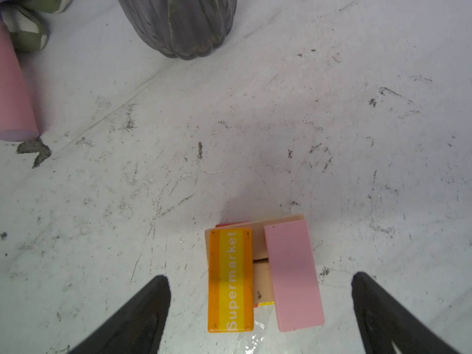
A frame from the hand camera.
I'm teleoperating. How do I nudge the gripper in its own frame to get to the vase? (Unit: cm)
Along the gripper's own axes, the vase is offset from the fingertips by 6.4 centimetres left, 11.4 centimetres up and 14.5 centimetres forward.
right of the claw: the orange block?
no
